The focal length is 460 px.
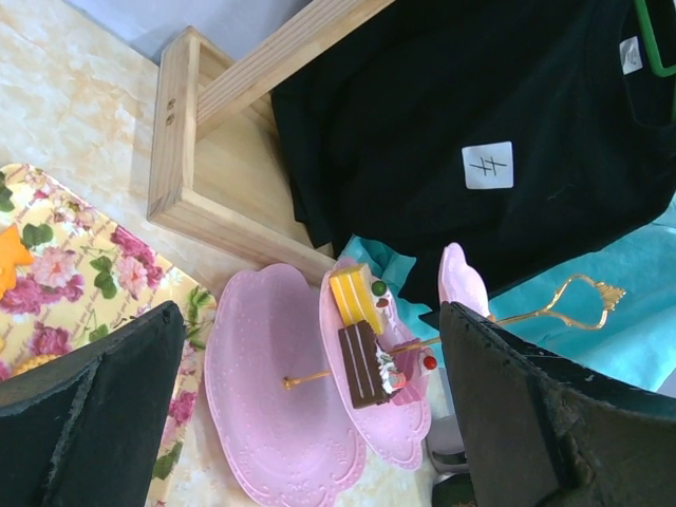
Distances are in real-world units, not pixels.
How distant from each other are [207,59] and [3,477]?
0.53 meters

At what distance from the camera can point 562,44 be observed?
431 millimetres

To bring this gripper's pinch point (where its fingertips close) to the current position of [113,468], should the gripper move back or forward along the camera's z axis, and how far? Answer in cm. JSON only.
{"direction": "back", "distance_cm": 5.4}

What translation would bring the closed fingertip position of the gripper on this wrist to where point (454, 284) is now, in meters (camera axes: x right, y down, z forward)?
(0.107, 0.007, 0.244)

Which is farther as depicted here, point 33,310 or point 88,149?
point 88,149

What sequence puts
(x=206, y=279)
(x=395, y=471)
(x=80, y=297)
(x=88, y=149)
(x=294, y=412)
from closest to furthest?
(x=80, y=297)
(x=88, y=149)
(x=206, y=279)
(x=294, y=412)
(x=395, y=471)

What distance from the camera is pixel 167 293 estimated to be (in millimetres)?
406

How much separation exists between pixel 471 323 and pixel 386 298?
0.32 m

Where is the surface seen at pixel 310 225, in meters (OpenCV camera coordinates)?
(-0.041, -0.039, 0.639)

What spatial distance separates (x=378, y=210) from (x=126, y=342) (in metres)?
0.51

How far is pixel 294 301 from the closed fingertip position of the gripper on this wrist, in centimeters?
39.5

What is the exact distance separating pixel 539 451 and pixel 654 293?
0.54m

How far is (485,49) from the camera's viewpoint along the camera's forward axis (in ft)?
1.54

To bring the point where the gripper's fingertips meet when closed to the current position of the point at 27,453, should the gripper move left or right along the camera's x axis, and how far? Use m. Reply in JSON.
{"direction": "left", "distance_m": 0.038}

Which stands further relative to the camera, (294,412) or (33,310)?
(294,412)

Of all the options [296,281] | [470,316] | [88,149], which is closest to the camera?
[470,316]

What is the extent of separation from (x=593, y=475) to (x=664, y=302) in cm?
54.3

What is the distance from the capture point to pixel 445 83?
0.51 m

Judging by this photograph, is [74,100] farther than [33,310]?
Yes

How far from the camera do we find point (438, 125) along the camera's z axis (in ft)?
1.70

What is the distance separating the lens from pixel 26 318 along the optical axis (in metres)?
0.30

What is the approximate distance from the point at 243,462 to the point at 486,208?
364 mm

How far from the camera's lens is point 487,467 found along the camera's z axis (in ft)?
0.37

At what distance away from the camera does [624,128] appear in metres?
0.44

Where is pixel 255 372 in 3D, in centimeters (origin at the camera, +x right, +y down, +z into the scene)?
(-8.5, 12.0, 45.8)

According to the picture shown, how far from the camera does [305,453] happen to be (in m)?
0.48

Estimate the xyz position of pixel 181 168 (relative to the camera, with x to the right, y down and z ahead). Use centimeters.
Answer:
(-14.6, -7.9, 41.4)
